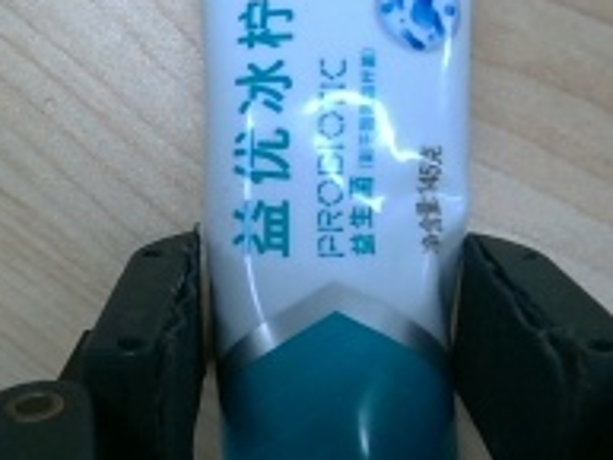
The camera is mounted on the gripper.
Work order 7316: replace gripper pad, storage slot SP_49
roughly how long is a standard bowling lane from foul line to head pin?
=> It's about 18.3 metres, or 60 feet.
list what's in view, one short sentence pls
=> A printed tube, two dark gripper jaws and a light wood-grain surface.
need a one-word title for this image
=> Gripping
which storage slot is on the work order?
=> Slot SP_49
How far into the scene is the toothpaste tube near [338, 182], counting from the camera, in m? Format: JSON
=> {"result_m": 0.097}
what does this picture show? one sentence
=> A robot gripper's dark jaws are on either side of a white and teal tube with Chinese text, over a light wood-grain surface.
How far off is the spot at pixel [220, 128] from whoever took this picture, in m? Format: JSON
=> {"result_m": 0.099}
